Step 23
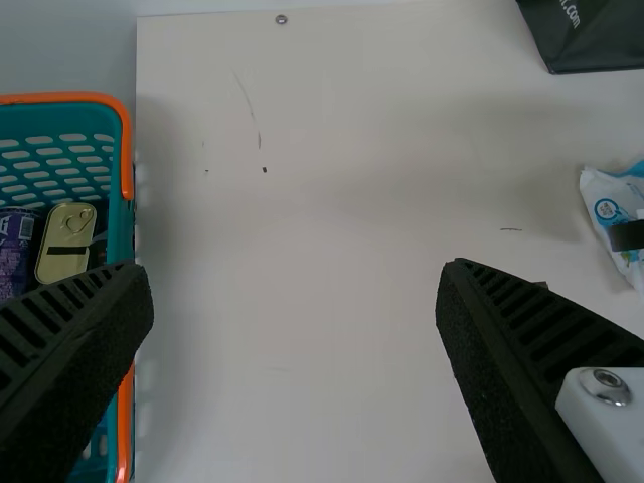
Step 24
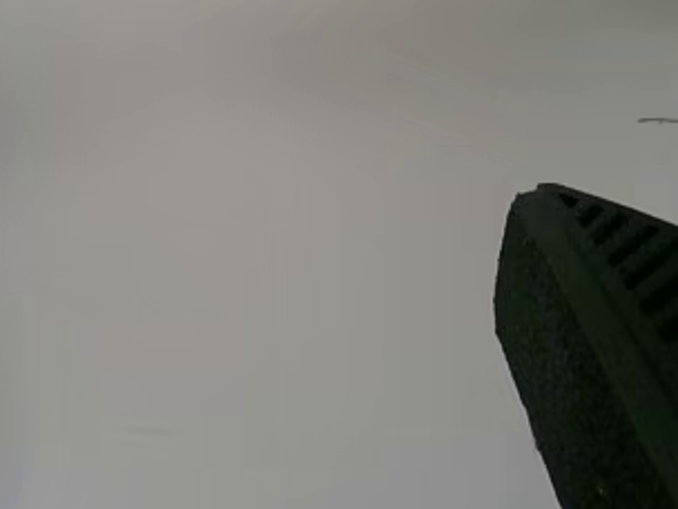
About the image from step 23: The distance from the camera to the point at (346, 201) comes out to 396 mm.
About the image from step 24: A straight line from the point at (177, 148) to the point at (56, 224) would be 60 mm long.
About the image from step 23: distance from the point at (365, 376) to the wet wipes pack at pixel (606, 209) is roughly 285 mm
